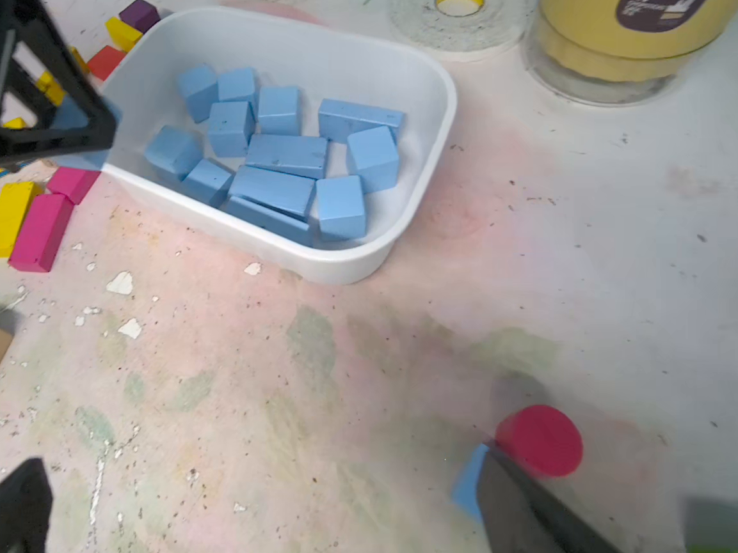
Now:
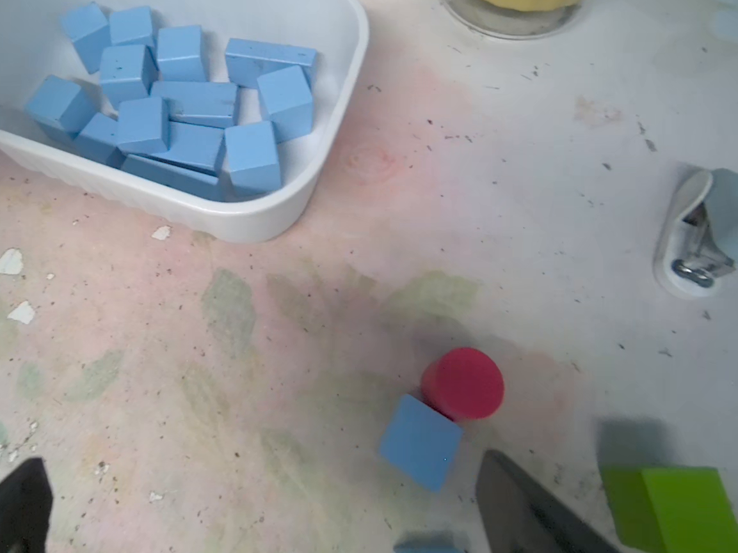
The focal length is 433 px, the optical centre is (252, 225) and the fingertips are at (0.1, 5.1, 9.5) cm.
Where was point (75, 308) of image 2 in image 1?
[175, 329]
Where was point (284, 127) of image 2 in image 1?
[370, 181]
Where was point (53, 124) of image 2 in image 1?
[165, 167]
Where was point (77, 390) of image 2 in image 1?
[174, 402]
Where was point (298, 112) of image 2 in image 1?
[385, 169]
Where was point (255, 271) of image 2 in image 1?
[337, 311]
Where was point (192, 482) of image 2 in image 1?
[273, 500]
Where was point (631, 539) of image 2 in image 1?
out of view
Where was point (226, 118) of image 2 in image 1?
[317, 169]
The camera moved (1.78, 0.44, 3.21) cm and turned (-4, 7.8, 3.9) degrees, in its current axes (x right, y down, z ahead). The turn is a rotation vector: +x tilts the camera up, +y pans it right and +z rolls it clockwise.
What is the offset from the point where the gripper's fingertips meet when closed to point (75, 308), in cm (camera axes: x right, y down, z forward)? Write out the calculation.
In image 1: (175, 329)
Lens distortion: small
With the camera's turn undone = (175, 329) rotated by (4, -7.8, -3.9) degrees = (120, 307)
Shift in x = 120 - 75 = 45 px
Pixels from centre = 120 - 252 = -132 px
Depth = (focal length * move right - pixels from centre * move ahead) / shift = (433 * 1.78 - (-132) * 3.21) / 45 = (770.74 - (-423.72)) / 45 = 1194.46 / 45 = 26.5 cm
Right of the camera: about -10.8 cm
Down from the camera: about 4.8 cm
From the fingertips = (right, down, depth) - fingertips = (-10.8, 4.8, 26.5) - (0.1, 5.1, 9.5) = (-10.9, -0.3, 17.0) cm
Between the fingers? no
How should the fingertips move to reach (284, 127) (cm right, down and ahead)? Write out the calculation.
In image 1: (370, 181)
Lens distortion: small
With the camera's turn undone = (370, 181) rotated by (4, -7.8, -3.9) degrees = (305, 146)
Shift in x = 305 - 284 = 21 px
Pixels from centre = 305 - 252 = 53 px
Depth = (focal length * move right - pixels from centre * move ahead) / shift = (433 * 1.78 - 53 * 3.21) / 21 = (770.74 - 170.13) / 21 = 600.61 / 21 = 28.6 cm
Right of the camera: about 2.1 cm
Down from the camera: about -6.1 cm
From the fingertips = (right, down, depth) - fingertips = (2.1, -6.1, 28.6) - (0.1, 5.1, 9.5) = (2.0, -11.2, 19.1) cm
Between the fingers? no
